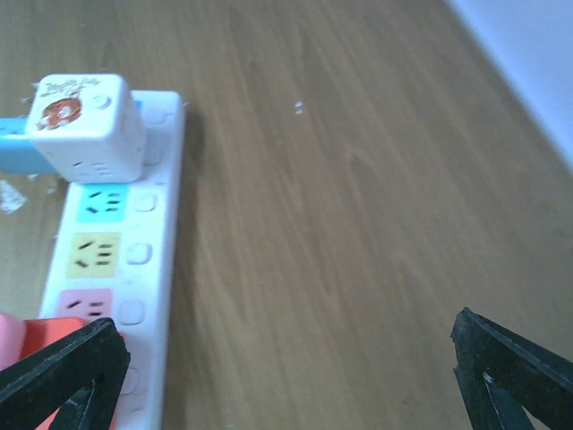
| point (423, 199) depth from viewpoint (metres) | 0.333 |
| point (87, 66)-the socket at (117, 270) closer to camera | socket at (117, 270) |
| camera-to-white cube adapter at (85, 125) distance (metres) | 0.220 |
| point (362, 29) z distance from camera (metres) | 0.428 |
